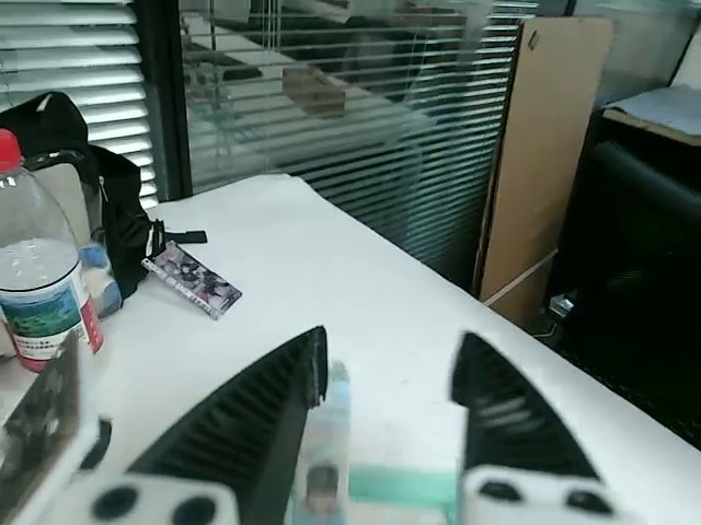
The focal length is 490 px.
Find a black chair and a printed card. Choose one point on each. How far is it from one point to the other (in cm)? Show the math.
Black chair: at (646, 263), depth ≈ 53.1 cm
Printed card: at (193, 280), depth ≈ 52.1 cm
Offset across the image ≈ 48.3 cm
Depth offset = 53.1 − 52.1 = 1.0 cm
Straight-line distance = √(offset across the image² + depth offset²) = √(48.3² + 1.0²) = 48.3 cm
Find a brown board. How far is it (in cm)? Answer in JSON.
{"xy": [544, 165], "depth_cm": 114.4}
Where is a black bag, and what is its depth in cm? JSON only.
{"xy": [105, 186], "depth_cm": 44.8}
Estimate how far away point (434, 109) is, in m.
0.956
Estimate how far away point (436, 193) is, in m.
1.071
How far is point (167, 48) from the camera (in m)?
0.595
